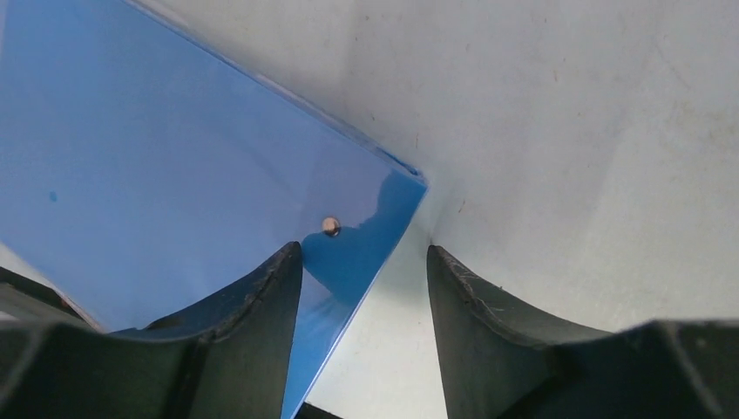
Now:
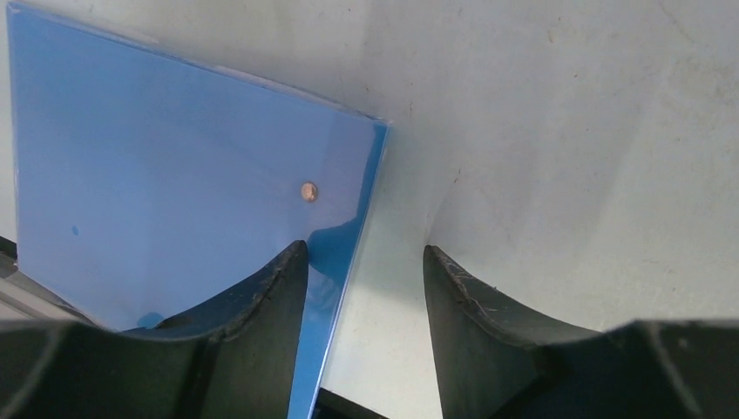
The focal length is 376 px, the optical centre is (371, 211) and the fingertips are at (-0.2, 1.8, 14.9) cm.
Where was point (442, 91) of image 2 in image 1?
[448, 123]
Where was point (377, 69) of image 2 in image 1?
[384, 100]
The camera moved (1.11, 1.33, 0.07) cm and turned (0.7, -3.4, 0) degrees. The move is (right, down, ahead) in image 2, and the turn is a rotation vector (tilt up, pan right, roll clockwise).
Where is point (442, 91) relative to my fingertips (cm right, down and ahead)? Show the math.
Match in image 1: (448, 123)
Lens distortion: small
Corrected for the turn = (448, 123) rotated by (-0.7, 3.4, 0) degrees = (471, 127)
Parallax in y = 127 - 91 = 36 px
Pixels from centre = 127 - 211 = -84 px
Depth = (focal length * move down - pixels from centre * move ahead) / parallax = (376 * 1.33 - (-84) * 0.07) / 36 = (500.08 - (-5.88)) / 36 = 505.96 / 36 = 14.1 cm
Right of the camera = (x - centre x) * depth / focal length = (442 - 371) * 14.1 / 376 = 2.7 cm
Down from the camera = (y - centre y) * depth / focal length = (91 - 211) * 14.1 / 376 = -4.5 cm
Offset = (right, down, depth) - fingertips = (2.7, -4.5, 14.1) - (-0.2, 1.8, 14.9) = (2.9, -6.3, -0.8) cm
Is that point where the fingertips would close? no
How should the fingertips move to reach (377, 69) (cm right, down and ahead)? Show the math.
Match in image 1: (384, 100)
Lens distortion: small
Corrected for the turn = (384, 100) rotated by (-0.7, 3.4, 0) degrees = (406, 105)
Parallax in y = 105 - 69 = 36 px
Pixels from centre = 105 - 211 = -106 px
Depth = (focal length * move down - pixels from centre * move ahead) / parallax = (376 * 1.33 - (-106) * 0.07) / 36 = (500.08 - (-7.42)) / 36 = 507.5 / 36 = 14.1 cm
Right of the camera = (x - centre x) * depth / focal length = (377 - 371) * 14.1 / 376 = 0.2 cm
Down from the camera = (y - centre y) * depth / focal length = (69 - 211) * 14.1 / 376 = -5.3 cm
Offset = (right, down, depth) - fingertips = (0.2, -5.3, 14.1) - (-0.2, 1.8, 14.9) = (0.4, -7.1, -0.8) cm
Is that point where the fingertips would close? no
